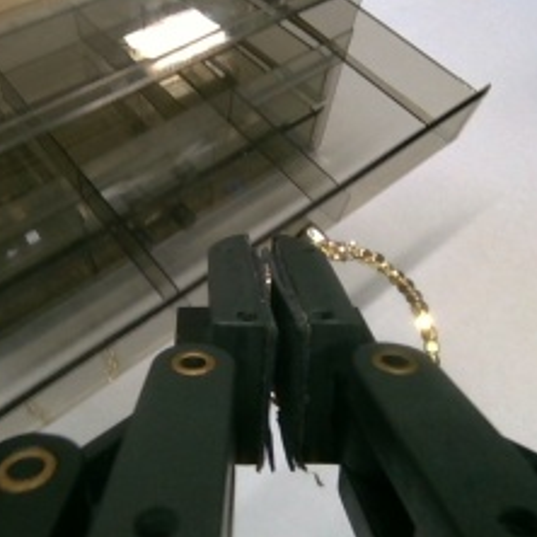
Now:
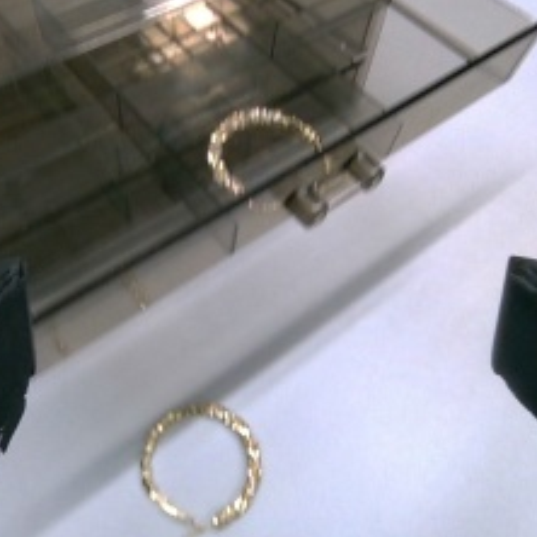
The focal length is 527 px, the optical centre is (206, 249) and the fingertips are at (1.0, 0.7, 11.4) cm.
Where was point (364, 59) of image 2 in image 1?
[322, 108]
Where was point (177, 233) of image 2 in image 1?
[146, 313]
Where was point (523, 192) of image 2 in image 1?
[476, 234]
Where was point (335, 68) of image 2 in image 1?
[286, 124]
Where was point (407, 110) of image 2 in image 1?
[357, 182]
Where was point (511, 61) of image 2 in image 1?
[457, 124]
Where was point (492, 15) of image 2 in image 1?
[440, 81]
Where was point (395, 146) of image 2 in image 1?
[346, 211]
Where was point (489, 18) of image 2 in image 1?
[438, 83]
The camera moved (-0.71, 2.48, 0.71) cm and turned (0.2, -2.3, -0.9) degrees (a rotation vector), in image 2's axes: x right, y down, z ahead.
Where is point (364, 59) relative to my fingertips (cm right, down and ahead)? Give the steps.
In image 1: (322, 108)
Lens distortion: small
With the camera's turn undone = (322, 108) rotated by (-0.2, 2.3, 0.9) degrees = (346, 111)
Shift in y = 111 − 59 = 52 px
Pixels from centre = 111 − 249 = -138 px
Depth = (focal length × move down − pixels from centre × move ahead) ÷ shift = (527 × 2.48 − (-138) × 0.71) ÷ 52 = (1306.96 − (-97.98)) ÷ 52 = 1404.94 ÷ 52 = 27.0 cm
Right of the camera = (x − centre x) × depth ÷ focal length = (364 − 206) × 27.0 ÷ 527 = 8.1 cm
Down from the camera = (y − centre y) × depth ÷ focal length = (59 − 249) × 27.0 ÷ 527 = -9.7 cm
Offset = (right, down, depth) − fingertips = (8.1, -9.7, 27.0) − (1.0, 0.7, 11.4) = (7.1, -10.4, 15.6) cm
Between the fingers? no
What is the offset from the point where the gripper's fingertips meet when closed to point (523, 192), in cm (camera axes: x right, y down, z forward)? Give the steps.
In image 1: (476, 234)
Lens distortion: small
With the camera's turn undone = (476, 234) rotated by (-0.2, 2.3, 0.9) degrees = (503, 240)
Shift in y = 240 − 192 = 48 px
Pixels from centre = 240 − 249 = -9 px
Depth = (focal length × move down − pixels from centre × move ahead) ÷ shift = (527 × 2.48 − (-9) × 0.71) ÷ 48 = (1306.96 − (-6.39)) ÷ 48 = 1313.35 ÷ 48 = 27.4 cm
Right of the camera ≈ 16.6 cm
Down from the camera ≈ -3.0 cm
Offset = (right, down, depth) − fingertips = (16.6, -3.0, 27.4) − (1.0, 0.7, 11.4) = (15.6, -3.7, 16.0) cm
Between the fingers? no
